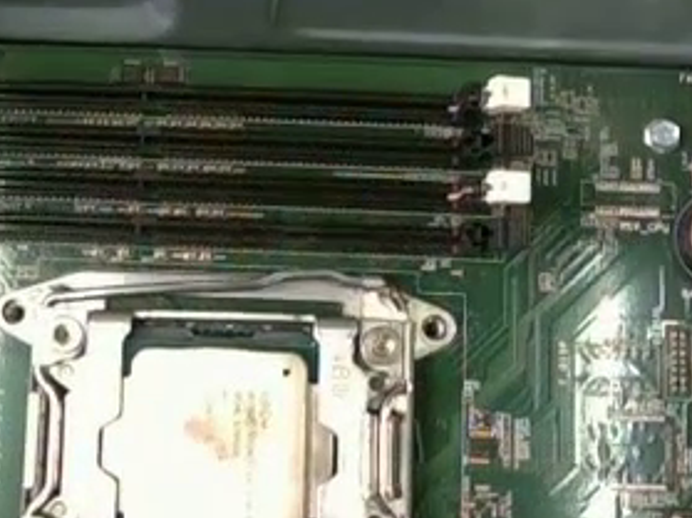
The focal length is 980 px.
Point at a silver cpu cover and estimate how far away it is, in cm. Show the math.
Position in the image: (219, 467)
Edges: (29, 449), (411, 453)
Size in pixels = √((411 - 29)² + (453 - 449)²) = 382 px
Real size ≈ 8.3 cm
Distance = focal length · real size / size in pixels = 980 · 8.3 / 382 = 21.3 cm
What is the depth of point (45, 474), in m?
0.211
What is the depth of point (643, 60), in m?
0.227
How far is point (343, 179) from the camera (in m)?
0.222
